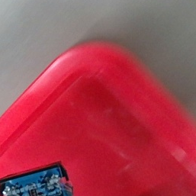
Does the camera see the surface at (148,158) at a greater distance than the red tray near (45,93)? yes
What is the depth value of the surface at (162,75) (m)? ~0.224 m
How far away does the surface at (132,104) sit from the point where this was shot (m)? ~0.227 m
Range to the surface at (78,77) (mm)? ~213 mm
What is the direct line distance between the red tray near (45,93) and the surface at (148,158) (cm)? ~10.4 cm
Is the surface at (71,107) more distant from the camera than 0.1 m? yes
